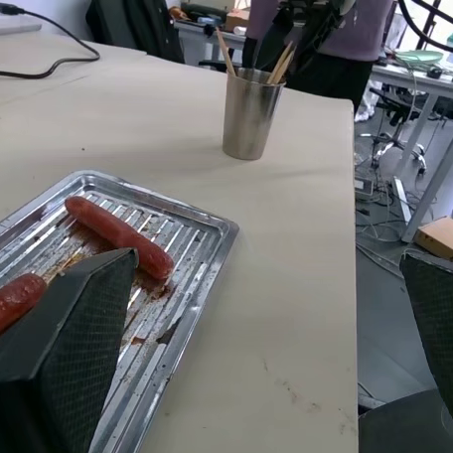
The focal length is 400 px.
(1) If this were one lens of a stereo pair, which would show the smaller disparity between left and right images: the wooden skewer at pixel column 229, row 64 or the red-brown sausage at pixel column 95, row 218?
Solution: the wooden skewer
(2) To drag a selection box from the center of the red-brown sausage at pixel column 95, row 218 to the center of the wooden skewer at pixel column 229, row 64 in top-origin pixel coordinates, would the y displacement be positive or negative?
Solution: negative
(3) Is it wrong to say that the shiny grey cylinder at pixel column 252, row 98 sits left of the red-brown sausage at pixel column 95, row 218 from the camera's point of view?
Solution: yes
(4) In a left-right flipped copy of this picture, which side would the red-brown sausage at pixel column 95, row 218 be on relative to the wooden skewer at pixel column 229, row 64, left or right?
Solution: right
